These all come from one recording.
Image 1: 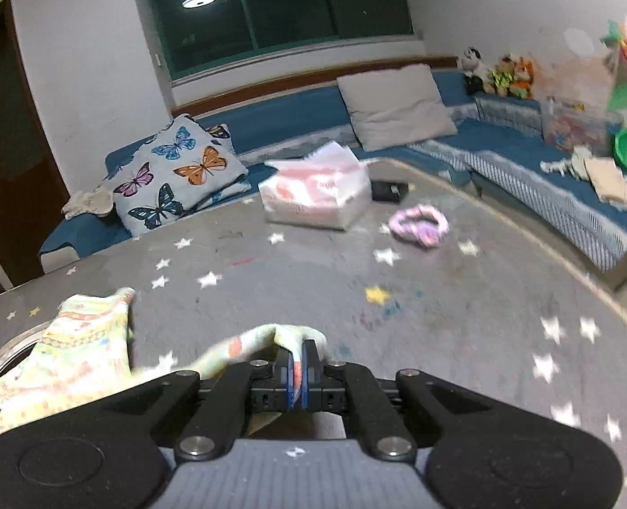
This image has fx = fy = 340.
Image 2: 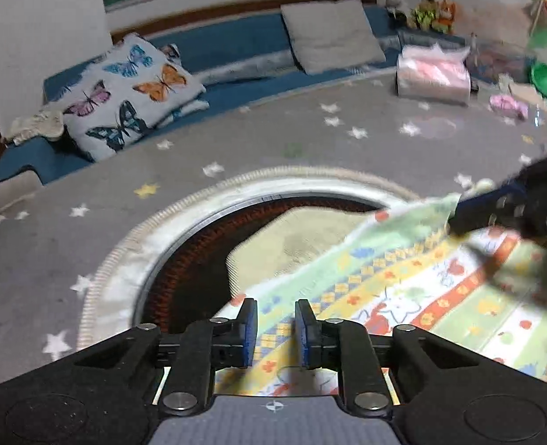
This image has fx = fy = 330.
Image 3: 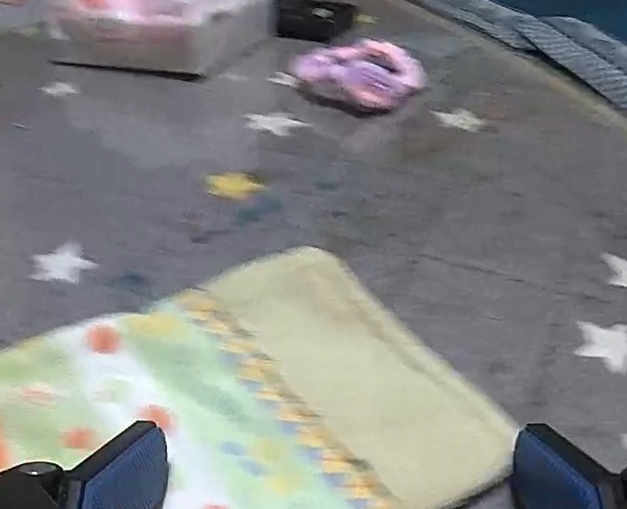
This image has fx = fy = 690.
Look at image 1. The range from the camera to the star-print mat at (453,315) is 24.7 cm.
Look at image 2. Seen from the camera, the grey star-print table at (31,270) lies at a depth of 27.1 cm.
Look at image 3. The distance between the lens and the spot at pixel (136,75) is 38.1 cm.
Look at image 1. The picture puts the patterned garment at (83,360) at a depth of 24.6 cm.
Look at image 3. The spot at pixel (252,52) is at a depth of 40.0 cm.
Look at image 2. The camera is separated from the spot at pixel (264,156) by 38.4 cm.
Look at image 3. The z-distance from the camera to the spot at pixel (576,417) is 16.8 cm.
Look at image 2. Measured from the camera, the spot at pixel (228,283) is 23.9 cm away.
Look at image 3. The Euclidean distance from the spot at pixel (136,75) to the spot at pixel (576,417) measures 30.9 cm.
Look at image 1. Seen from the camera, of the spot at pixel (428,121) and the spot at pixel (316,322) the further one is the spot at pixel (428,121).
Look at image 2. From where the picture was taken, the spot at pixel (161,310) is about 22.3 cm away.
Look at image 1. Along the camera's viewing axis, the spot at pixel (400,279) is 29.8 cm out.
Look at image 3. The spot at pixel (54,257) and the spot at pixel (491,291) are 15.1 cm apart.
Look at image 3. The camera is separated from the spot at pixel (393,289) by 21.5 cm.
